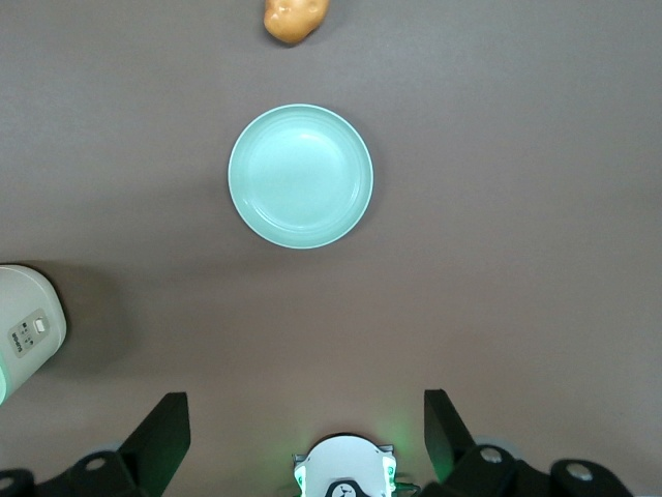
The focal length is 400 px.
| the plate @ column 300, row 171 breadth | 19.8 cm |
